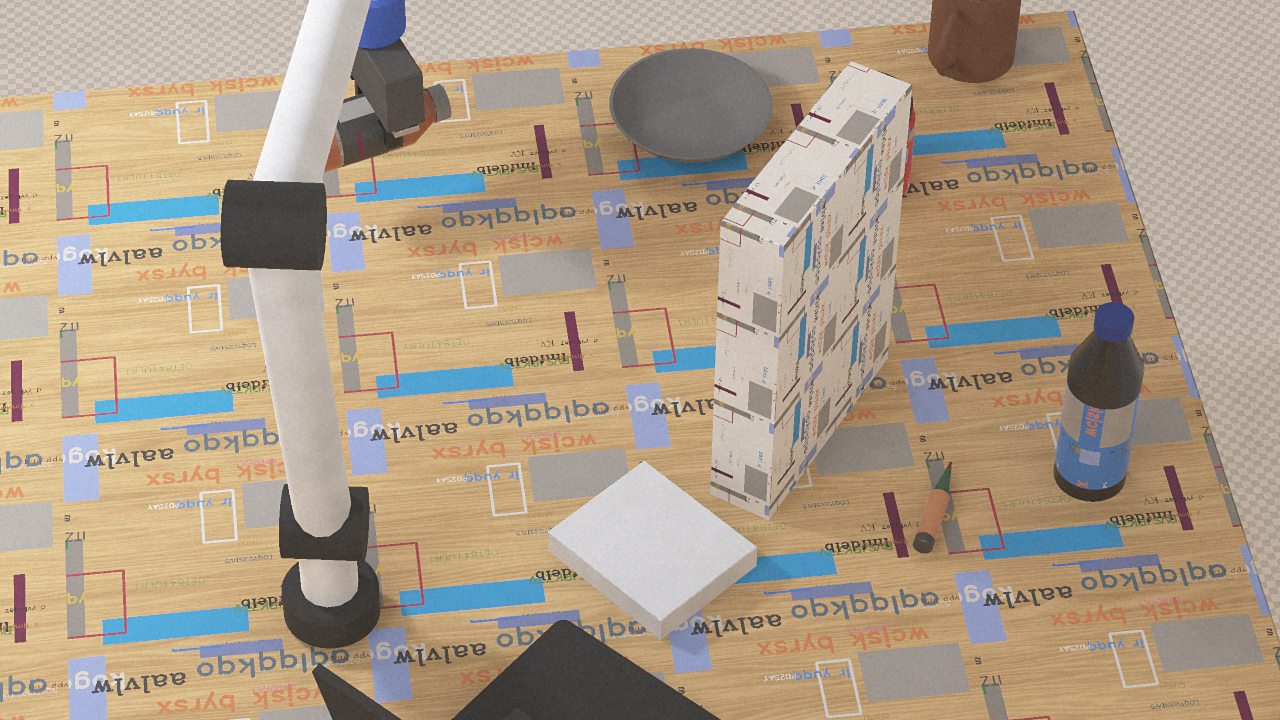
The marker near 933,514 has a depth from the camera of 9.0 feet.
The bowl near 690,104 has a depth from the camera of 10.1 feet.
The box near 807,288 has a depth from the camera of 8.6 feet.
Point 390,611 has a depth from the camera of 8.8 feet.
